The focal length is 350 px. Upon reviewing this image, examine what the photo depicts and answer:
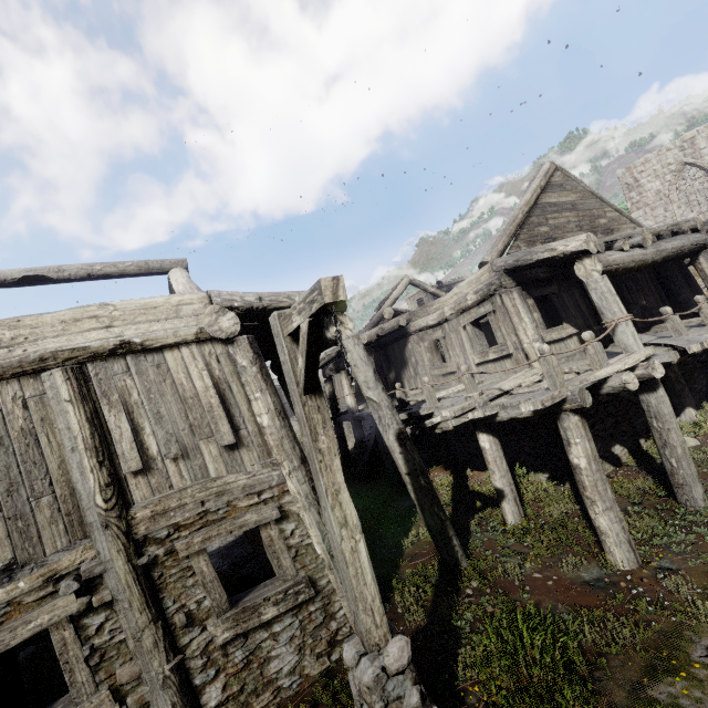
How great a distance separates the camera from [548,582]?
5531 millimetres

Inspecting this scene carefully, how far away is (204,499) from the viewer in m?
4.99

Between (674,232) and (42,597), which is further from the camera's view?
(674,232)

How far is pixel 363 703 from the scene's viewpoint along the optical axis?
353 centimetres

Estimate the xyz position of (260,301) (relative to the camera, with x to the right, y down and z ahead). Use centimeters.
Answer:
(-160, -90, 606)

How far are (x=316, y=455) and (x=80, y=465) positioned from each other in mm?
3200

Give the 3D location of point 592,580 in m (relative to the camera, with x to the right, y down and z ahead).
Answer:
(3.61, 3.42, 5.36)

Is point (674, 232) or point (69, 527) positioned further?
point (674, 232)

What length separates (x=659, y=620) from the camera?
4.40 m

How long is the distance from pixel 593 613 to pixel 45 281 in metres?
12.8

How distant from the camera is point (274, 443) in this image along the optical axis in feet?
18.3

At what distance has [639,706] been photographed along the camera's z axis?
3.48 metres

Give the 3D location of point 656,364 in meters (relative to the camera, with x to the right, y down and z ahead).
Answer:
(5.39, 0.19, 6.31)

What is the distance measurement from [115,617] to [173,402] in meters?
2.66

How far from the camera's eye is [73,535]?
4.37 m

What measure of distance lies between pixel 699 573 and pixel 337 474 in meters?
5.43

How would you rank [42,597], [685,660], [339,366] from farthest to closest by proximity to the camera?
[339,366]
[42,597]
[685,660]

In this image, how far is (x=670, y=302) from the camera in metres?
13.6

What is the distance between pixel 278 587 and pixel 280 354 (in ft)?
11.7

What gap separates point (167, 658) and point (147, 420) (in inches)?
115

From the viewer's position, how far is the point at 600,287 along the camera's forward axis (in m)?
7.20

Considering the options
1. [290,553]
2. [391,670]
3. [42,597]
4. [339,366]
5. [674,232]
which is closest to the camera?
[391,670]

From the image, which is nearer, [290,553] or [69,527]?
[69,527]
